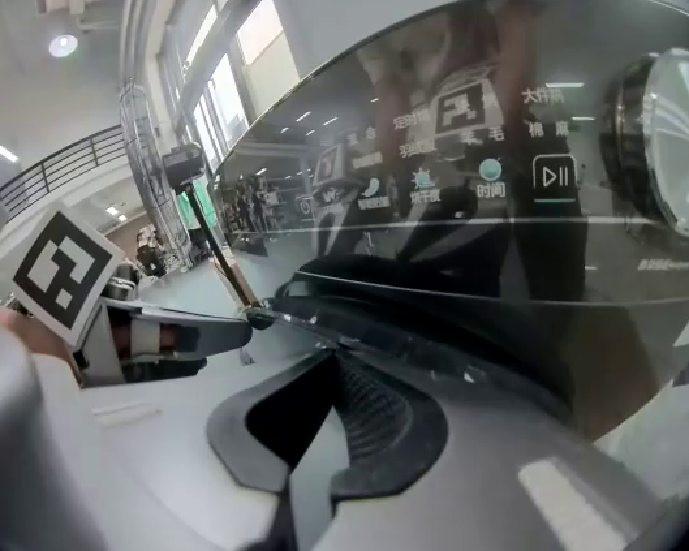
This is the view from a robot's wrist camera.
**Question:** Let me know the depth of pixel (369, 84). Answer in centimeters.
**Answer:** 7.0 cm

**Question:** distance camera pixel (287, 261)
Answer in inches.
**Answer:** 8.2 in

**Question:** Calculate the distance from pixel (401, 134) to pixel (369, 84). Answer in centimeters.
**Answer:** 3.2 cm

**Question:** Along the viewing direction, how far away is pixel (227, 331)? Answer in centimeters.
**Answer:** 13.9 cm

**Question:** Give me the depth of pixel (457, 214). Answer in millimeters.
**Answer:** 83 mm

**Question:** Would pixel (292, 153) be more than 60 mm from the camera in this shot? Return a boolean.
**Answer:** true

